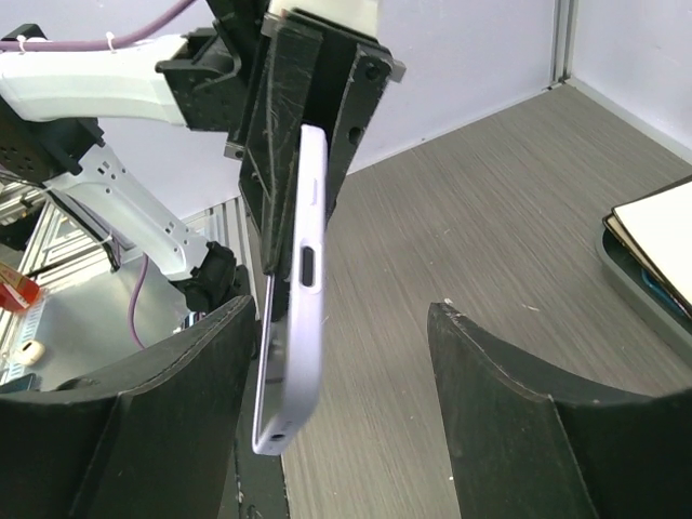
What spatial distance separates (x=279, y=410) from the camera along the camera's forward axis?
5.61 inches

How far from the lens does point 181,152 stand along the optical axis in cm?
82.3

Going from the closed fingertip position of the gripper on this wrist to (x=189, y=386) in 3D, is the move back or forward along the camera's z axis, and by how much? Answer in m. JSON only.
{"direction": "back", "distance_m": 0.059}

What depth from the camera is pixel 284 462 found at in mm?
528

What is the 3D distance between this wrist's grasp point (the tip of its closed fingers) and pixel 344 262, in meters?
0.562

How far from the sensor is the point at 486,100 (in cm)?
89.7

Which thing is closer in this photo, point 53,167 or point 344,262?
point 53,167

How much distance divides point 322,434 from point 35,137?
17.87 inches

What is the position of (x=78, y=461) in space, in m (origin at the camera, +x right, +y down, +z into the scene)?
(-0.036, 0.027, 0.056)

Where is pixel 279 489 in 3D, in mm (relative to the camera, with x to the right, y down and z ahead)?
(-82, 278, 508)

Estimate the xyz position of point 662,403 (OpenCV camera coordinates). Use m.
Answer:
(0.031, 0.014, 0.041)

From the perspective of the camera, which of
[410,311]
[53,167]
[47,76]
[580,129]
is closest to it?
[47,76]

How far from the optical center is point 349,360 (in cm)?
59.2

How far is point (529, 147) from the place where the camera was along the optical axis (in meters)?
0.755

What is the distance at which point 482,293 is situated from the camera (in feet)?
1.958

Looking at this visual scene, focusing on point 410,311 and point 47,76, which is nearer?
point 47,76

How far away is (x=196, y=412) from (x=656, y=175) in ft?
2.484

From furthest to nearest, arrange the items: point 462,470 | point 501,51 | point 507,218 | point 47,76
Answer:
point 501,51 → point 507,218 → point 47,76 → point 462,470

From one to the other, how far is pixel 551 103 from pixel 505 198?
271mm

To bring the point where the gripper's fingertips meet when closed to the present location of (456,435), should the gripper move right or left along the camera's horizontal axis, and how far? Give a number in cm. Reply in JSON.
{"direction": "right", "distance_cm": 3.2}

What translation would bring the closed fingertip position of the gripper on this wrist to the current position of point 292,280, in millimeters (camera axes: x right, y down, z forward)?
(-17, -10, 3)

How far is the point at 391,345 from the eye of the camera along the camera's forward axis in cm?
58.8

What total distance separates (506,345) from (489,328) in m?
0.489

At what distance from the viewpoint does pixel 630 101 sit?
0.739m

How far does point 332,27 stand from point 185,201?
76.4 centimetres

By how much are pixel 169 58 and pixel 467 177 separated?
0.552 meters
